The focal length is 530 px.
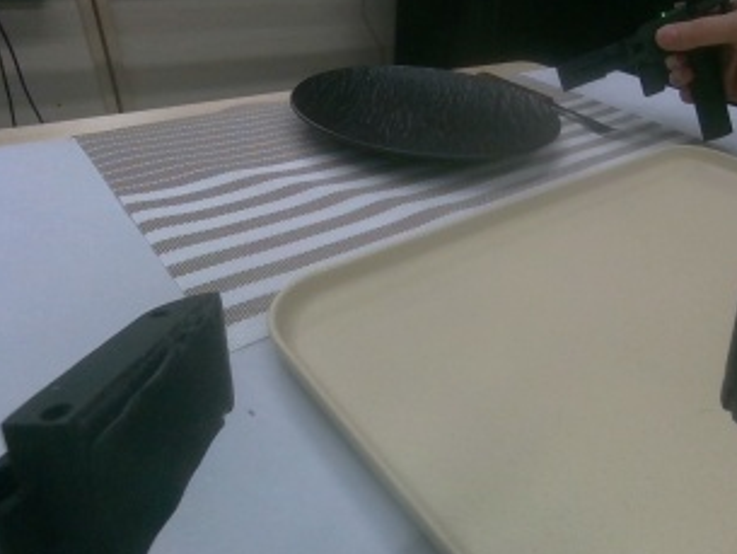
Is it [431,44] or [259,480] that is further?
[431,44]

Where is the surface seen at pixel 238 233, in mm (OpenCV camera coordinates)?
(-68, -23, 288)

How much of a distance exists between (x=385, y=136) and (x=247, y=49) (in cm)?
132.1

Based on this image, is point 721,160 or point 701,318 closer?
point 701,318

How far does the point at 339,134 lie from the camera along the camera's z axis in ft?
1.18

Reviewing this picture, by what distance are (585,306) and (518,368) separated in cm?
6.0

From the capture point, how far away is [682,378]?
20.3 cm

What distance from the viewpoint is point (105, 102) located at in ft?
4.54

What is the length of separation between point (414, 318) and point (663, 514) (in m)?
0.12

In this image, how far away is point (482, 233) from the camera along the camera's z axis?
288 mm

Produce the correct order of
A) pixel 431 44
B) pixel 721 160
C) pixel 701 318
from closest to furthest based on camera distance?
pixel 701 318, pixel 721 160, pixel 431 44

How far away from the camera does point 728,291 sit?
0.832 feet

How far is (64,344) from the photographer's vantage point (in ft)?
0.71

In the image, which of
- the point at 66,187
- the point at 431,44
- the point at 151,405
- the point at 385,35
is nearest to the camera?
the point at 151,405

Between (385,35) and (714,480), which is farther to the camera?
(385,35)

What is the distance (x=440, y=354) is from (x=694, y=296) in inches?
5.58

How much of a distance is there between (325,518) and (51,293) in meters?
0.16

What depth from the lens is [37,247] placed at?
27.2 centimetres

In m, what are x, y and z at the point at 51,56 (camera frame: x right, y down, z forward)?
(-0.720, -0.505, 1.279)

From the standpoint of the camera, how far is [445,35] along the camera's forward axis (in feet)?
4.81

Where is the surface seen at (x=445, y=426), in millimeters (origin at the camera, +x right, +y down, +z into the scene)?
(28, 53, 183)

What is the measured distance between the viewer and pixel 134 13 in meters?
1.34

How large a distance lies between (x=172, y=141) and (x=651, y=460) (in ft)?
1.16
